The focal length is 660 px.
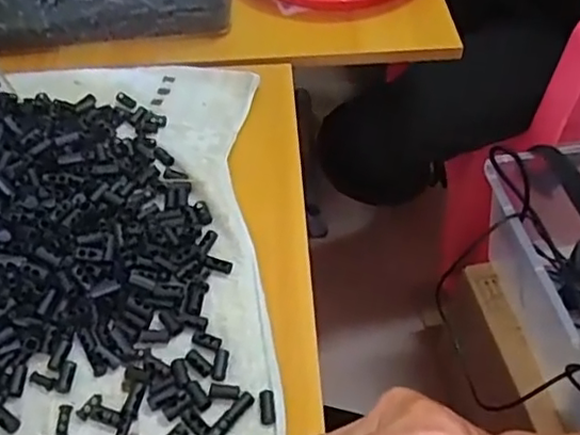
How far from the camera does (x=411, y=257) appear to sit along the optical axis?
1.10 meters

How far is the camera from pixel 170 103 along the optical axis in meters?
0.59

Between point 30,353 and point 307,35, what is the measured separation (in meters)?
0.42

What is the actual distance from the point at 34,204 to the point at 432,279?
0.77 meters

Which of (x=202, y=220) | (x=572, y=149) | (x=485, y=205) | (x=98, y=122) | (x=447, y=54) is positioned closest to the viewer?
(x=202, y=220)

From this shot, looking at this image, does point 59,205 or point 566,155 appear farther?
point 566,155

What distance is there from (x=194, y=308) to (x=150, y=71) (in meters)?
0.26

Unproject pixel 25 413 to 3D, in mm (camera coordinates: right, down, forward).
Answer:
(-160, 117, 417)

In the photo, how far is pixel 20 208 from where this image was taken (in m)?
0.46

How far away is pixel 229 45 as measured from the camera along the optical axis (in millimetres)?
698

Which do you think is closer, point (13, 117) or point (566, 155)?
point (13, 117)

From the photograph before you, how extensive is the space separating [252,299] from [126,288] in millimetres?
84

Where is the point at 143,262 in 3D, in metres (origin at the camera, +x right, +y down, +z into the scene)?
(-0.100, 0.030, 0.460)

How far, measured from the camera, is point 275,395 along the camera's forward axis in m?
0.41

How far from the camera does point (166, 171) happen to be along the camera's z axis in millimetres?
526

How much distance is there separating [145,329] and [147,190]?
4.80 inches

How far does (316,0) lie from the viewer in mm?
665

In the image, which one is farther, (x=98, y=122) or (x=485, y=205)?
(x=485, y=205)

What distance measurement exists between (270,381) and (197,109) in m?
0.26

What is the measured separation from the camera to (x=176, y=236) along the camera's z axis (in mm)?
485

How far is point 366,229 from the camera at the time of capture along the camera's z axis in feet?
3.62

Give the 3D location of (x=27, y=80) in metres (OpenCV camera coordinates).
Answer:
(-0.244, -0.128, 0.613)

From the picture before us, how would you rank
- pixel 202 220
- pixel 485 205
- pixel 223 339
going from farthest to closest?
pixel 485 205 → pixel 202 220 → pixel 223 339
